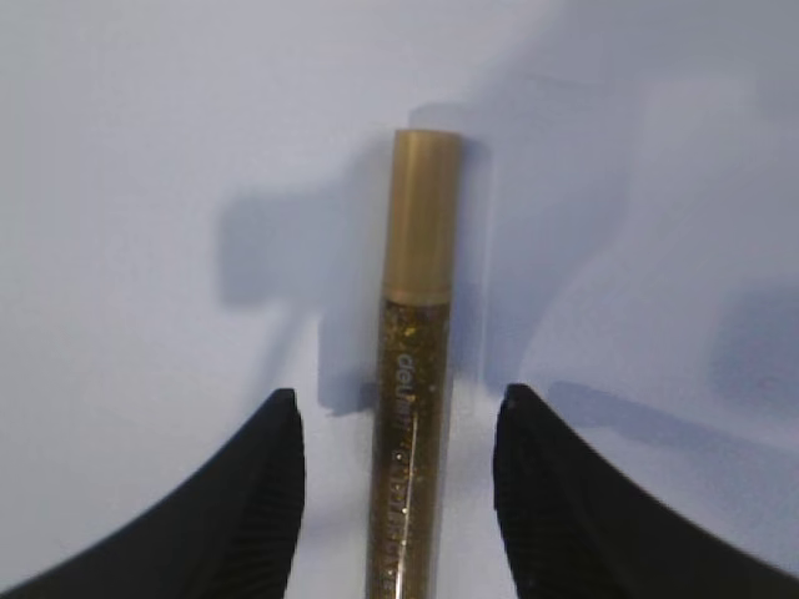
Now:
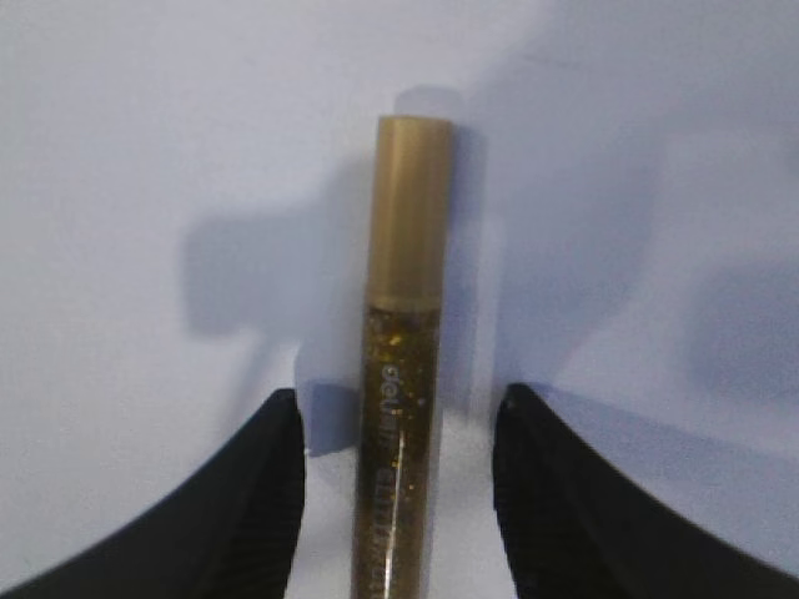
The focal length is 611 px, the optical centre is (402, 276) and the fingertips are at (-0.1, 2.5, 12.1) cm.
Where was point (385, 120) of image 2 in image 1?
[400, 133]
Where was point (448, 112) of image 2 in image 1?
[457, 125]
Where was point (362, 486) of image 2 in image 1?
[378, 467]
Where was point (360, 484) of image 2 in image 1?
[376, 465]
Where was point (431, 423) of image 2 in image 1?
[441, 408]
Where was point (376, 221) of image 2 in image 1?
[392, 223]
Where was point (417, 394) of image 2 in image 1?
[429, 381]
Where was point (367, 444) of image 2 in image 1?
[383, 427]
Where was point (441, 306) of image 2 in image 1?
[450, 300]
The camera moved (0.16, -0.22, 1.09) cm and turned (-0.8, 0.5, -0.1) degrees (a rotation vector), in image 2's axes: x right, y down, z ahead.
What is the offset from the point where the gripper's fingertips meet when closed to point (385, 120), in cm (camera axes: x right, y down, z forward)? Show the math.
Match in image 1: (400, 133)
Lens distortion: small
Without the rotation = (400, 133) rotated by (0.8, -0.5, 0.1) degrees = (395, 124)
Parallax in x = 395 - 385 = 10 px
Pixels from centre = 395 - 402 = -7 px
Depth = (focal length · move right - pixels from centre · move ahead) / parallax = (611 · 0.16 - (-7) · 1.09) / 10 = (97.76 - (-7.63)) / 10 = 105.39 / 10 = 10.5 cm
Right of the camera = (x - centre x) · depth / focal length = (385 - 402) · 10.5 / 611 = -0.3 cm
Down from the camera = (y - centre y) · depth / focal length = (120 - 276) · 10.5 / 611 = -2.7 cm
Offset = (right, down, depth) - fingertips = (-0.3, -2.7, 10.5) - (-0.1, 2.5, 12.1) = (-0.2, -5.2, -1.6) cm
Between the fingers? no
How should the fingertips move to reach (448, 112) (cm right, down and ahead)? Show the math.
Match in image 1: (457, 125)
Lens distortion: small
Without the rotation = (457, 125) rotated by (0.8, -0.5, 0.1) degrees = (452, 116)
Parallax in x = 452 - 448 = 4 px, too small to triangulate
Depth ≈ 11.0 cm
Right of the camera = (x - centre x) · depth / focal length = (448 - 402) · 11.0 / 611 = 0.8 cm
Down from the camera = (y - centre y) · depth / focal length = (112 - 276) · 11.0 / 611 = -3.0 cm
Offset = (right, down, depth) - fingertips = (0.8, -3.0, 11.0) - (-0.1, 2.5, 12.1) = (0.9, -5.5, -1.1) cm
Between the fingers? no
